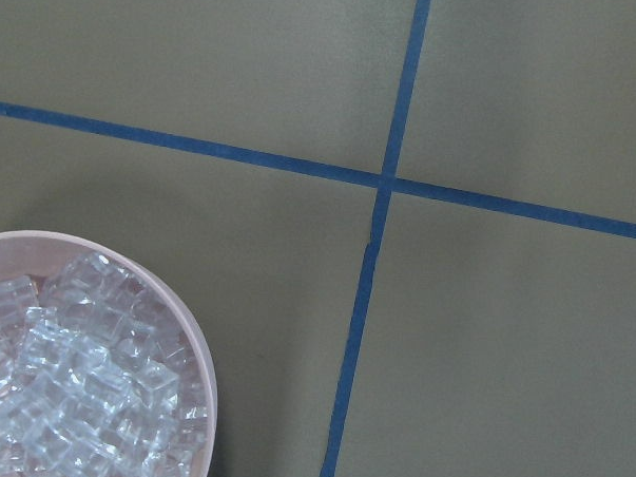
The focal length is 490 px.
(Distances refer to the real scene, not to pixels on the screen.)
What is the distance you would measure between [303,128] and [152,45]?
0.422ft

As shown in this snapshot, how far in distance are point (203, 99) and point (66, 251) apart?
0.474 ft

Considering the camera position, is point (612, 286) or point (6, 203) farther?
point (6, 203)

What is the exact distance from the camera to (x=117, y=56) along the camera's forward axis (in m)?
0.363

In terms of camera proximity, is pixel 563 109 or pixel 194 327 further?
pixel 563 109

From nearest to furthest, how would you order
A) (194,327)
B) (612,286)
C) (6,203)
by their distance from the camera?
(194,327) → (612,286) → (6,203)

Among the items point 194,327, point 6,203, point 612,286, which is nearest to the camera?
point 194,327

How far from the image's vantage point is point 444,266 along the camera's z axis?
0.345 m

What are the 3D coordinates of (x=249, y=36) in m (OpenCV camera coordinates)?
(-0.050, -0.148, 0.358)

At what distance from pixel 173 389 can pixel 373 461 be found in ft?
0.499

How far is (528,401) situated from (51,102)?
1.341 feet

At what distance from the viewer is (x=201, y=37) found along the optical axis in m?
0.360

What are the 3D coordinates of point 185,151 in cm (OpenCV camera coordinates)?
(-9.7, -6.4, 35.8)

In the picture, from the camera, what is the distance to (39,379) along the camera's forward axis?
300 millimetres

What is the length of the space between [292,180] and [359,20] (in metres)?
0.126

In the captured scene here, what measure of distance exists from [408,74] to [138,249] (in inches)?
9.22

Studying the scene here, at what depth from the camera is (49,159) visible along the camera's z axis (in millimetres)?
364

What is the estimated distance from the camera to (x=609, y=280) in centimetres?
33.8

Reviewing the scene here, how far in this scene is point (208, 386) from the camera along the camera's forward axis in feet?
0.837

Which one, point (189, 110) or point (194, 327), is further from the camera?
point (189, 110)

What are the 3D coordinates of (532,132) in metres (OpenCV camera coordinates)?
(0.151, -0.075, 0.344)

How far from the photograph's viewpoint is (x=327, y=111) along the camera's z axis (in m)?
0.353

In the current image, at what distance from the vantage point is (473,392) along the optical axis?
342 mm
